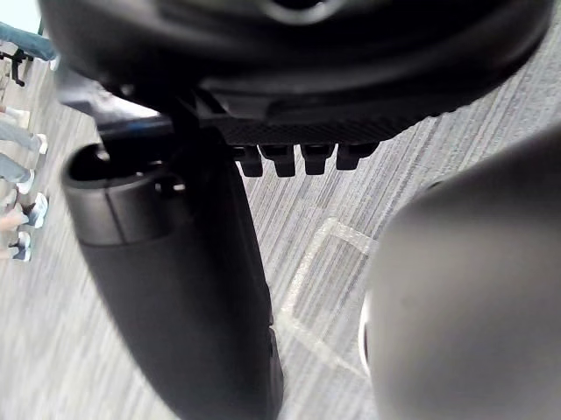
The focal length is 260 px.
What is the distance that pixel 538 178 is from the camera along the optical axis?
0.132 metres

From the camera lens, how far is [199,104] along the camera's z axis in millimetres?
52

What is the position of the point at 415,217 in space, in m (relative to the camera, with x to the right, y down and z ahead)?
(0.060, 0.002, 0.124)

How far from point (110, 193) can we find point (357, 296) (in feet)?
1.967

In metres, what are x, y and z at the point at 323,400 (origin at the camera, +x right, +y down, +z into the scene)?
(0.081, 0.416, 0.585)

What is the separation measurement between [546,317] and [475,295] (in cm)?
2.6

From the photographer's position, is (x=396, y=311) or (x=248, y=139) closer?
(x=248, y=139)

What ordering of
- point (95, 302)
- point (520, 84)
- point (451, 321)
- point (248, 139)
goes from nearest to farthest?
point (248, 139) → point (451, 321) → point (520, 84) → point (95, 302)

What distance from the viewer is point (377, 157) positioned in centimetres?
60.6

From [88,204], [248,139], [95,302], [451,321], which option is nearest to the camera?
[88,204]

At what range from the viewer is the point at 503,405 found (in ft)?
0.340

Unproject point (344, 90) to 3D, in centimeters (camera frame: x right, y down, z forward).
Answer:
(1.1, -2.3, 4.9)

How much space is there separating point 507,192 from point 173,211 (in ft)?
0.396

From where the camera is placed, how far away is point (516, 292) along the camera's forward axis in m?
0.112

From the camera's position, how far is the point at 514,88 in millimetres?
484

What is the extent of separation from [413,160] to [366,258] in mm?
233

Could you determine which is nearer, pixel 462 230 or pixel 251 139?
pixel 251 139

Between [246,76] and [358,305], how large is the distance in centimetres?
60.1

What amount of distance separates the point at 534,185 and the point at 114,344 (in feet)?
4.480

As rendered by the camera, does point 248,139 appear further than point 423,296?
No

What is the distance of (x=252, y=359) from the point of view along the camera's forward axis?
66 mm

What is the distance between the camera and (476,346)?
11.6 cm

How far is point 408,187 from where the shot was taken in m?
0.559
